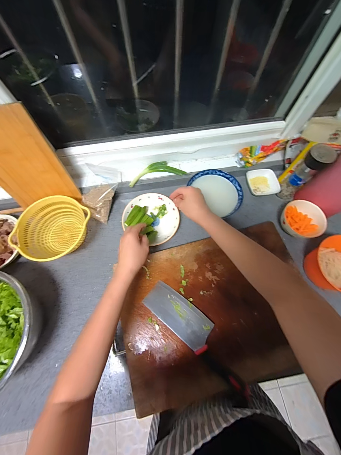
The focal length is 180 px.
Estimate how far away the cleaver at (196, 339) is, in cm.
43.6
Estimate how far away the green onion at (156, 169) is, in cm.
58.7
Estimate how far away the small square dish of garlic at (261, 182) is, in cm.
61.7
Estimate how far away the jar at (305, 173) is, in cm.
52.8
